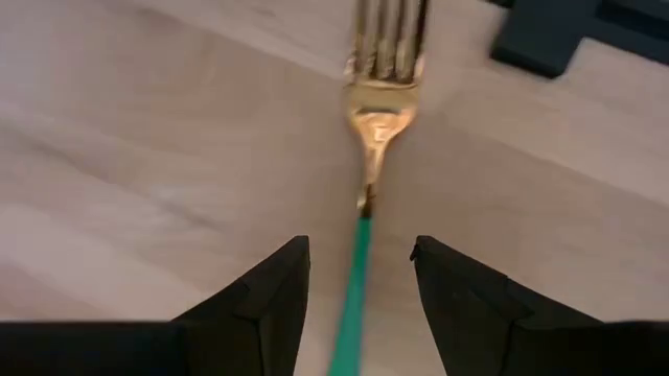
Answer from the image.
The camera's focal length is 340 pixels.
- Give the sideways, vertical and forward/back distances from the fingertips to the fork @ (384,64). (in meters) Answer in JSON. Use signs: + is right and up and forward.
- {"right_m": 0.007, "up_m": 0.057, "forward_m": 0.035}
